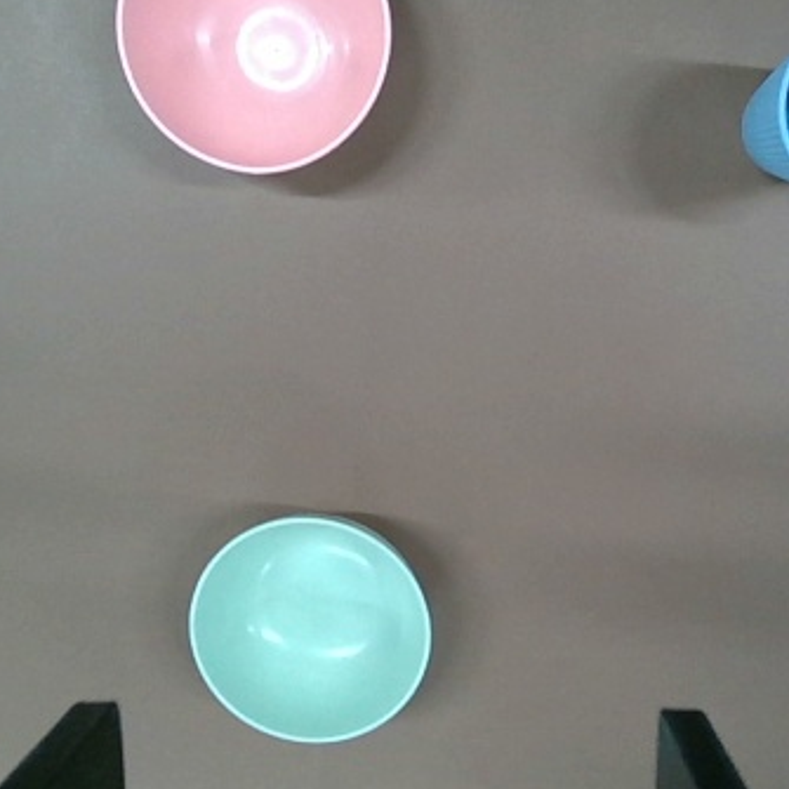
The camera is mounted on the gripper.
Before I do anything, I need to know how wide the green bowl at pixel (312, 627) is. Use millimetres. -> 139 millimetres.
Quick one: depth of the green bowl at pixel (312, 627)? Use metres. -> 0.558 metres.
